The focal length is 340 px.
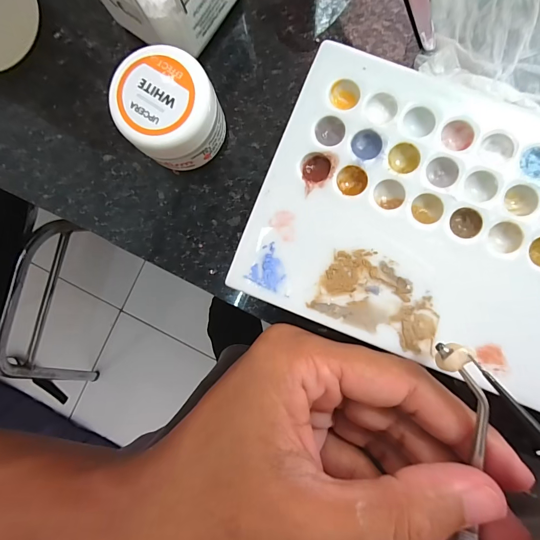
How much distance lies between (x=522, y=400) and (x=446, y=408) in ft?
0.103

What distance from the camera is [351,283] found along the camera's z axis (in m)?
0.120

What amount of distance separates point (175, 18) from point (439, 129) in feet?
0.312

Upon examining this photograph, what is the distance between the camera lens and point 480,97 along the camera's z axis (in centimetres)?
12.0

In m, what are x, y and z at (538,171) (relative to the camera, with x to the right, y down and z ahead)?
(0.092, -0.034, 0.116)

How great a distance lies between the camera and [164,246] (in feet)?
0.447

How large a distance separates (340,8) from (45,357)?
38.32 inches

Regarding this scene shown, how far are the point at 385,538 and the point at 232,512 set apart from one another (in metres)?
0.042

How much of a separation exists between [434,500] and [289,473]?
1.59 inches

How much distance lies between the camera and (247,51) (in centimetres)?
13.3

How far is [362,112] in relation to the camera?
121 mm

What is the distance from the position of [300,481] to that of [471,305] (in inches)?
3.17

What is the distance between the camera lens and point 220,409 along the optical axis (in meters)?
0.114

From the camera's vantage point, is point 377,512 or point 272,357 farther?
point 272,357

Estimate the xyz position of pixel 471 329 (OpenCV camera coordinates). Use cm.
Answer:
(6.9, 2.0, 11.7)

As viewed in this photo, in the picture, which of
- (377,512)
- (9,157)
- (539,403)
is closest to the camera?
(377,512)

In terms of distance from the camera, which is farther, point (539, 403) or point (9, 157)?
point (9, 157)

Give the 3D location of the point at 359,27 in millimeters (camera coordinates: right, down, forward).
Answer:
(34, -92, 130)

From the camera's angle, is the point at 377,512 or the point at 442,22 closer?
the point at 377,512

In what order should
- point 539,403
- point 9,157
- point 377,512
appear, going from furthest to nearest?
point 9,157
point 539,403
point 377,512

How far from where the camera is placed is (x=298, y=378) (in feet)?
0.362

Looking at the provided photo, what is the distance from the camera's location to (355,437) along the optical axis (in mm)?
139

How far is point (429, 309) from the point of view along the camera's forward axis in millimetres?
118
